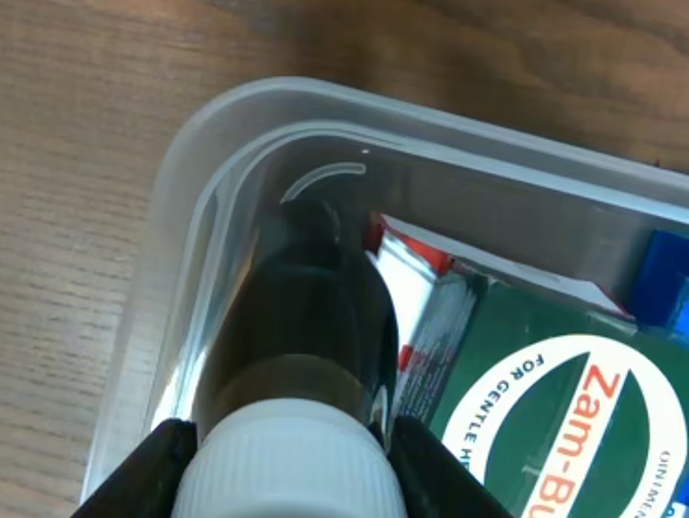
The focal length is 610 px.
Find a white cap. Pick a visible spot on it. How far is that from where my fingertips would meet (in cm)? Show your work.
Where the fingertips would meet: pixel (271, 449), depth ≈ 9.5 cm
White cap: pixel (291, 502), depth ≈ 6.6 cm
Ahead = object depth - fingertip depth = 6.6 - 9.5 = -2.9 cm
Right of the fingertips ≈ 0.3 cm
Down from the fingertips ≈ -0.4 cm
Distance = √(ahead² + right² + down²) = √((-2.9)² + 0.3² + (-0.4)²) = 2.9 cm
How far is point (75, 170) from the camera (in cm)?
18.6
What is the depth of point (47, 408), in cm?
20.3
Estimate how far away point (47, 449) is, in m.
0.206
